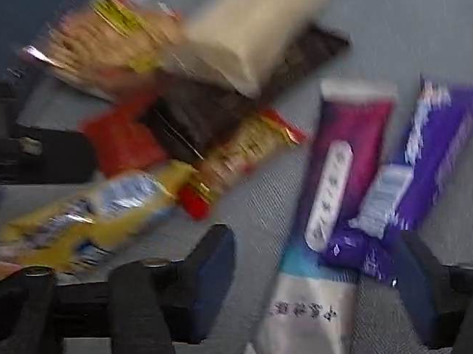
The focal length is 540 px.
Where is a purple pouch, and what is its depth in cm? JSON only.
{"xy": [406, 188], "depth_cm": 22.5}
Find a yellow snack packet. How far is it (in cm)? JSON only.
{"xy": [80, 230], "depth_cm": 22.3}
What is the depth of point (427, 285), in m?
0.097
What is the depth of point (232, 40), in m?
0.259
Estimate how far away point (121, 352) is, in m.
0.066
